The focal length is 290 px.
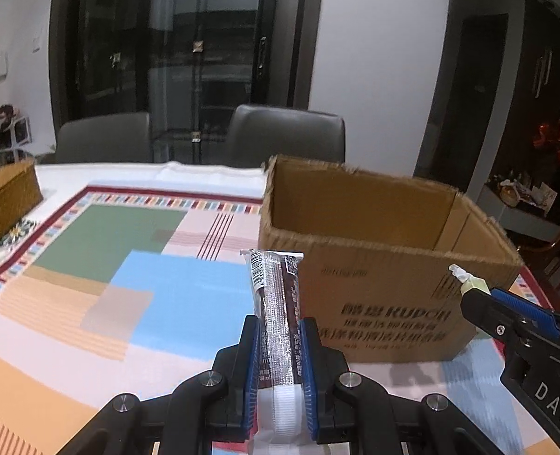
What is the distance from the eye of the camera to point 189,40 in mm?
1198

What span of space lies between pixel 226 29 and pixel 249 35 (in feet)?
0.39

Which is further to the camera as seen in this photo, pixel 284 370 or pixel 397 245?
pixel 397 245

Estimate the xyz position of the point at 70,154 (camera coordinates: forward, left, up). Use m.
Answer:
(0.706, 0.657, 0.247)

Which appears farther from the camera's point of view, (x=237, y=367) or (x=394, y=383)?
(x=394, y=383)

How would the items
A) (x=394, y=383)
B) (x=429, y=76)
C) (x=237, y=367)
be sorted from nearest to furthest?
(x=237, y=367) < (x=394, y=383) < (x=429, y=76)

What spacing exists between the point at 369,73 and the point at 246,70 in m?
0.59

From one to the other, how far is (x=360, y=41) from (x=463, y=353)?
1270 mm

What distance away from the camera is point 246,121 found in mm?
871

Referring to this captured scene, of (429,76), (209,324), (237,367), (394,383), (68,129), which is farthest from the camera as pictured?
(429,76)

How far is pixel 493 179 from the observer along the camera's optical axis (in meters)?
1.96

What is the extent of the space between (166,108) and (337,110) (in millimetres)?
917

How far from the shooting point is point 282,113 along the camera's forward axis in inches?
34.07

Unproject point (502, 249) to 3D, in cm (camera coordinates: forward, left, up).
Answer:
(21.5, -21.5, -1.6)

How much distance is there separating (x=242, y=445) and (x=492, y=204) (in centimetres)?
250.2

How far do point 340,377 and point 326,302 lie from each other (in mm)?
134

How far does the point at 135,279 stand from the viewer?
0.33 m

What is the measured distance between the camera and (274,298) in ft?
0.39

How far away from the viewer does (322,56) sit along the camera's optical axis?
1.12m

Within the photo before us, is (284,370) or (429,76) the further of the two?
(429,76)

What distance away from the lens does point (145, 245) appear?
0.39 m

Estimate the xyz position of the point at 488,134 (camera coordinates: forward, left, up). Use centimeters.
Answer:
(203.6, -191.4, 91.0)

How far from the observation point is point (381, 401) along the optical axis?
0.06 m
